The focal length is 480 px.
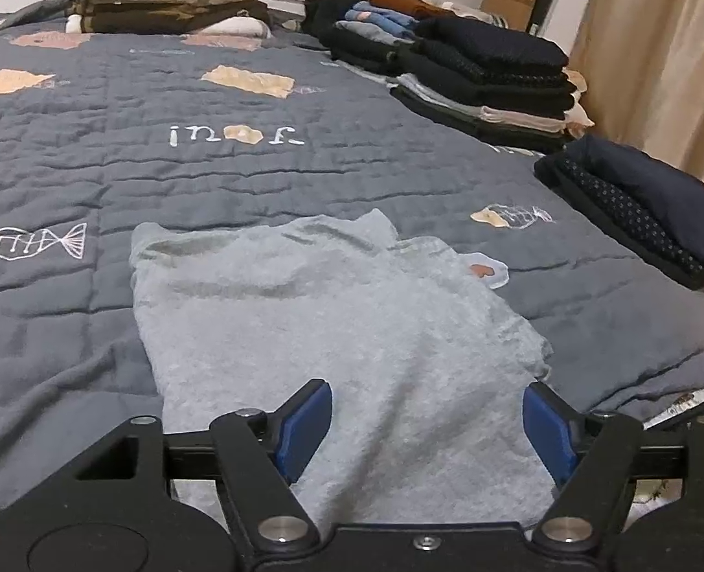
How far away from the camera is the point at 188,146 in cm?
58.2

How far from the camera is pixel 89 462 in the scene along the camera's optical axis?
0.08 metres

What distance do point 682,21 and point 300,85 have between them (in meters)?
1.34

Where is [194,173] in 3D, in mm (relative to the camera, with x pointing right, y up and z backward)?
(-183, 126, -523)

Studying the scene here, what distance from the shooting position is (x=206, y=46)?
1.21 m

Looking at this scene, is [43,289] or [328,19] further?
[328,19]

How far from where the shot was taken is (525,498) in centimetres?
23.8

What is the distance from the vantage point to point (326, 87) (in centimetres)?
104.7

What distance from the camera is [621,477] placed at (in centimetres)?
6.9

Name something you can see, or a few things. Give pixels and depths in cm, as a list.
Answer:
- grey garment (343, 325): 29.4 cm
- bed (90, 118): 60.4 cm

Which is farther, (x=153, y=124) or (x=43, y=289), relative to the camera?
(x=153, y=124)

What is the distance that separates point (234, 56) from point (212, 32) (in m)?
0.36

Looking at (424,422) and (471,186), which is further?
(471,186)

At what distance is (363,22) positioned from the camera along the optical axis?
1.25 meters

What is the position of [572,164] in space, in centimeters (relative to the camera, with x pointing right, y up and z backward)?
(35.1, 19.8, -70.5)

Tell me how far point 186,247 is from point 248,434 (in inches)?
10.60

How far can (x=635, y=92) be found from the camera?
1460 mm

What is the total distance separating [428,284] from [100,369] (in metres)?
0.23
